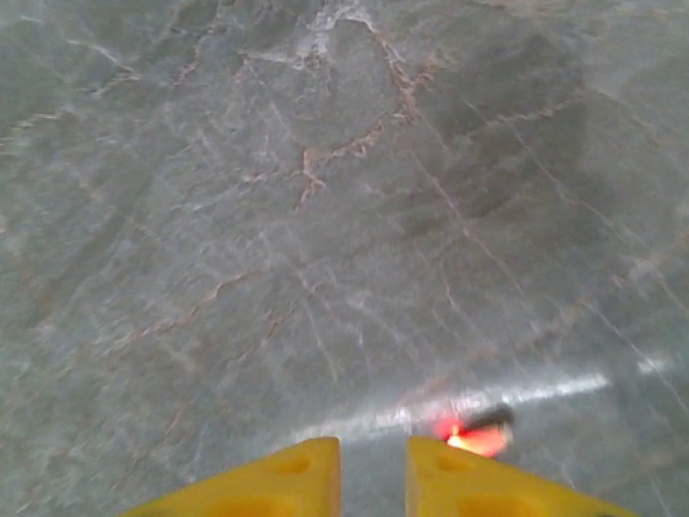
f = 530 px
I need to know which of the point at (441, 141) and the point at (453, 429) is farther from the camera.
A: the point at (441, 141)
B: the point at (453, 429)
B
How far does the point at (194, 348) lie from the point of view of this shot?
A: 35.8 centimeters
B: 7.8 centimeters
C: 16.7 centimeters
C
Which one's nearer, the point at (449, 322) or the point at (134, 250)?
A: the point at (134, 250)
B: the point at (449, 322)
B
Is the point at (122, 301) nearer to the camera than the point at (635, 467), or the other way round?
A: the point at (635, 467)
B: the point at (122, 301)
A
